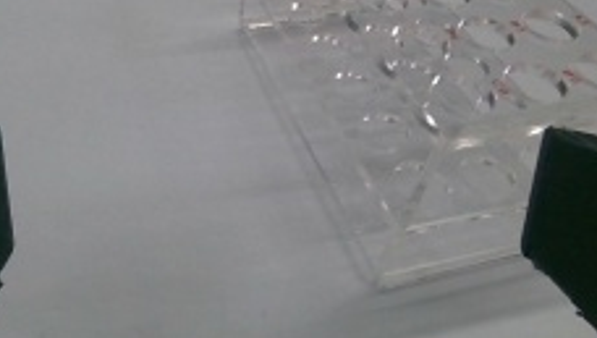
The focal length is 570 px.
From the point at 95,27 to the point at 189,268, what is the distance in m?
0.145

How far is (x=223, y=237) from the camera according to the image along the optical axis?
0.662ft

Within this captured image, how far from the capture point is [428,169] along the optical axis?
155 millimetres

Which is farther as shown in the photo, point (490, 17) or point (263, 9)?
point (263, 9)

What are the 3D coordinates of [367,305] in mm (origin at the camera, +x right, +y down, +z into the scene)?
(22, 44, 194)

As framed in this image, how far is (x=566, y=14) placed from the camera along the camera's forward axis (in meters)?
0.200

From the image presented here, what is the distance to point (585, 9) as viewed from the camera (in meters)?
0.349

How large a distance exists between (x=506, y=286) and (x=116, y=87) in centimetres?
17.2

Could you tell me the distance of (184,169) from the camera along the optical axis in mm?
219

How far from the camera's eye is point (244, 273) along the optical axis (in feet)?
0.634

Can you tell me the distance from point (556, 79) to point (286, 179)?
0.097m

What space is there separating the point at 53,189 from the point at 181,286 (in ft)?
0.206

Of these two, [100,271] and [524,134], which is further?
[100,271]

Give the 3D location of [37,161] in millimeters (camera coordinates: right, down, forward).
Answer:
(-101, -3, 209)

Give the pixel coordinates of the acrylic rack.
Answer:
[438, 51]

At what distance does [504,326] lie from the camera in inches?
7.83

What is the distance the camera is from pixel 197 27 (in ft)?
0.924

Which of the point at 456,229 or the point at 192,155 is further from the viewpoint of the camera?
the point at 192,155
